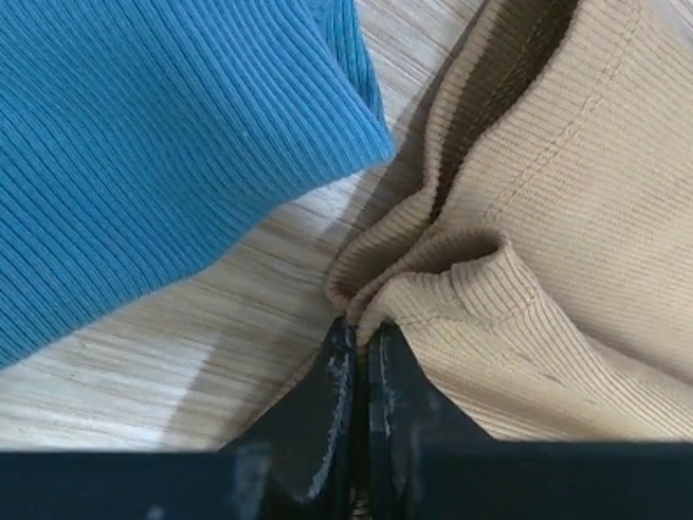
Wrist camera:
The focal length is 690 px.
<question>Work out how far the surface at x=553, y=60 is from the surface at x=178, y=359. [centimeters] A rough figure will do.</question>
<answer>About 10 cm.</answer>
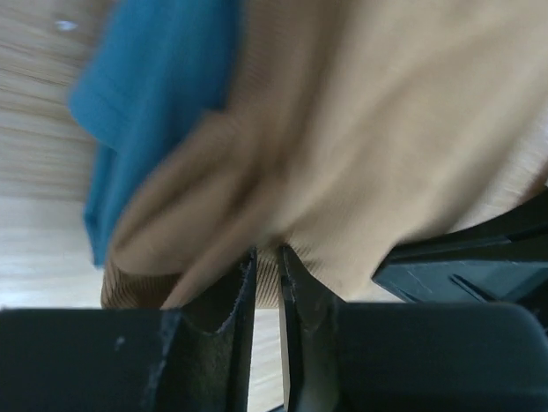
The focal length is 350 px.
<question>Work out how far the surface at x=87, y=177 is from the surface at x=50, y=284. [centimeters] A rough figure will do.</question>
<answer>About 5 cm.</answer>
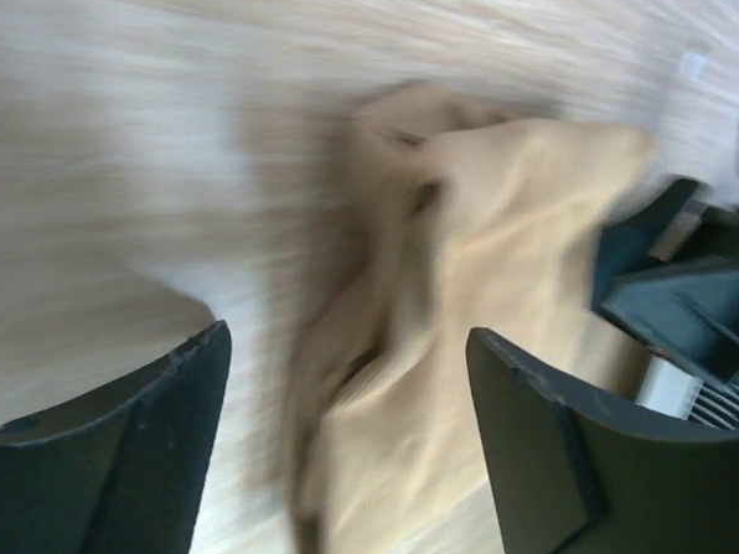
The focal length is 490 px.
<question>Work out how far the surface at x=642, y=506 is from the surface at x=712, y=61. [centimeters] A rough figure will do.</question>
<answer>About 41 cm.</answer>
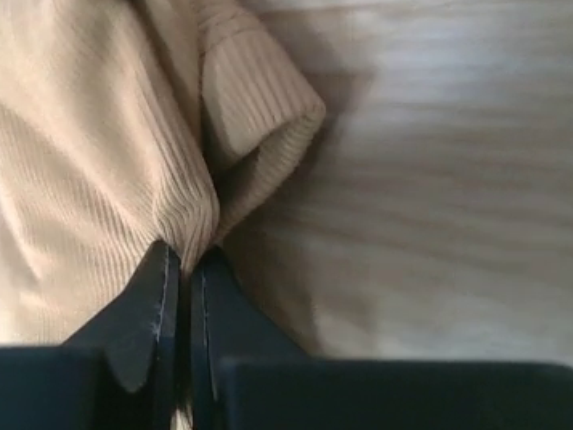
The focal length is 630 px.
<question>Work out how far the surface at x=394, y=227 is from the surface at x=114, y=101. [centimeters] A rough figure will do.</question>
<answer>About 6 cm.</answer>
